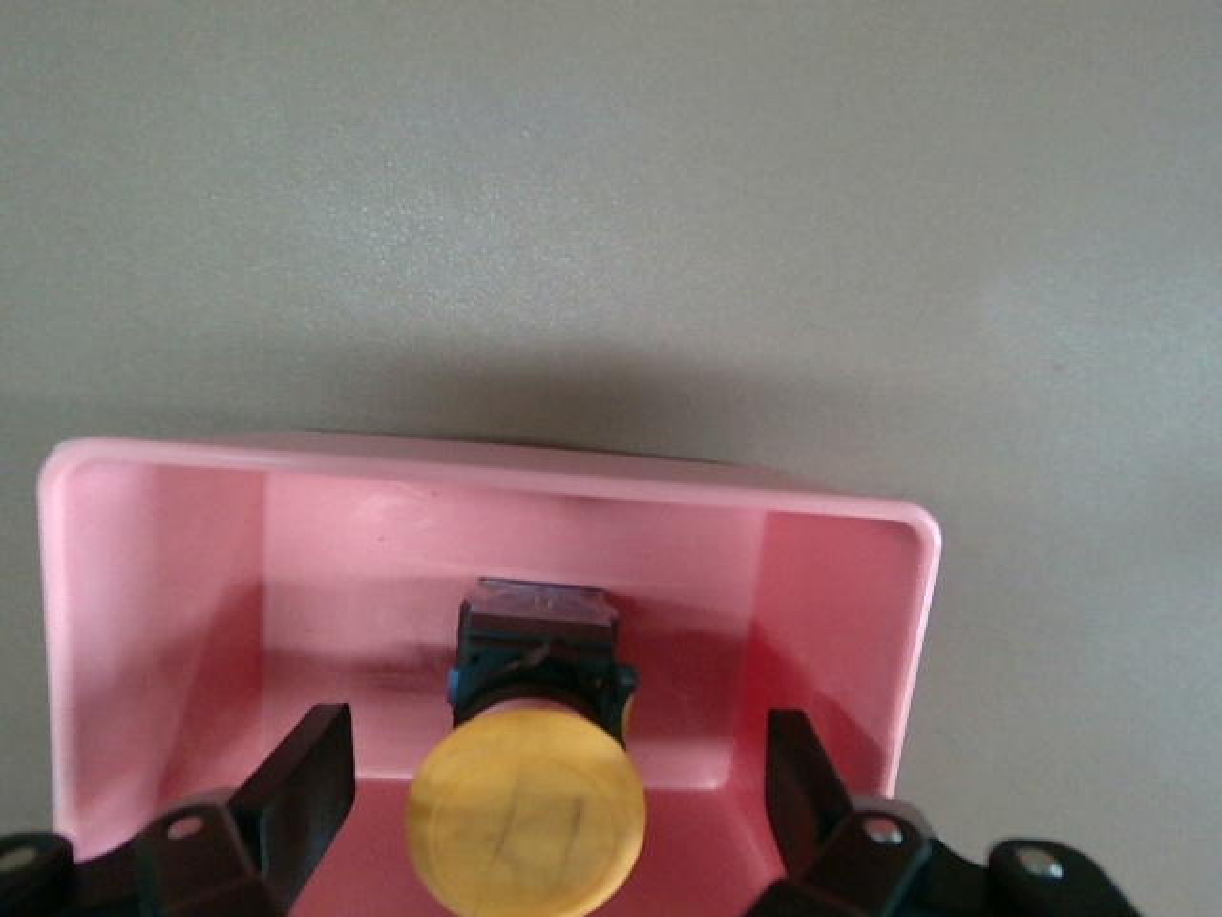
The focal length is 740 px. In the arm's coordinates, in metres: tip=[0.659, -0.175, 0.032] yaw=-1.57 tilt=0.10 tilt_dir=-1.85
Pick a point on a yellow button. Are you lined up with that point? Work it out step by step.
Yellow button: pixel (529, 812)
Where the gripper would land: (567, 730)
Error right in the image ≈ -0.007 m
Error up in the image ≈ 0.011 m, ignoring height (the point only appears below the landing spot because of the viewpoint)
Image right, in the arm's axes = (cos(yaw), sin(yaw)) = (cos(-1.57), sin(-1.57)) = (0.001, -1.000)
Image up, in the arm's axes = (-sin(yaw), cos(yaw)) = (1.000, 0.001)
Move = error right × image right + error up × image up = -0.007 × (0.001, -1.000) + 0.011 × (1.000, 0.001) = (0.011, 0.007) m
Target = tip + move = (0.659, -0.175) + (0.011, 0.007) = (0.670, -0.168) m
Length of the move = √(0.011² + 0.007²) = 0.013 m
Lined up (within 0.02 m)? 0.013 < 0.02, so yes
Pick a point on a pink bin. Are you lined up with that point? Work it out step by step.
Pink bin: pixel (155, 575)
Where the gripper would land: (567, 730)
Error right in the image ≈ -0.075 m
Error up in the image ≈ 0.043 m
Image right, in the arm's axes = (cos(yaw), sin(yaw)) = (cos(-1.57), sin(-1.57)) = (0.001, -1.000)
Image up, in the arm's axes = (-sin(yaw), cos(yaw)) = (1.000, 0.001)
Move = error right × image right + error up × image up = -0.075 × (0.001, -1.000) + 0.043 × (1.000, 0.001) = (0.043, 0.075) m
Target = tip + move = (0.659, -0.175) + (0.043, 0.075) = (0.702, -0.100) m
Length of the move = √(0.043² + 0.075²) = 0.086 m
Lined up (within 0.02 m)? 0.086 ≥ 0.02, so no
